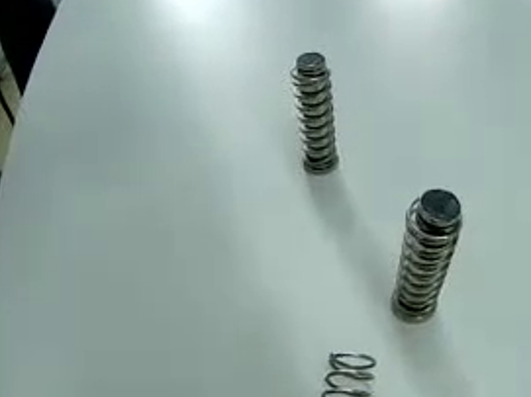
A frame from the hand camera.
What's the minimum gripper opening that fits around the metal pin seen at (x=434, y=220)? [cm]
around 1.4 cm

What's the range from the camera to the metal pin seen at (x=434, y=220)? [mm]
around 104 mm

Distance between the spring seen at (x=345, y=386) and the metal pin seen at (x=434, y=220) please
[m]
around 0.066 m

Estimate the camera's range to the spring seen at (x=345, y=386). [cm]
around 13.6 cm

